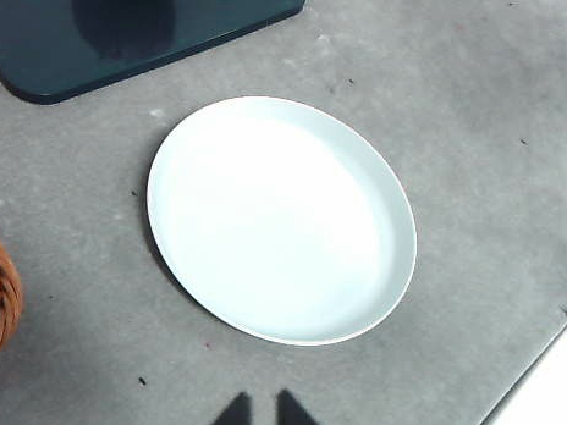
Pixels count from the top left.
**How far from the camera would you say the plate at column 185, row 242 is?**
Roughly 34.9 cm

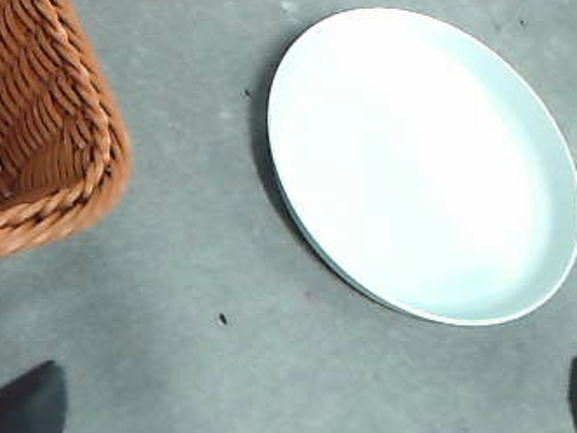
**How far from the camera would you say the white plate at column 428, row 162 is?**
Roughly 43.0 cm

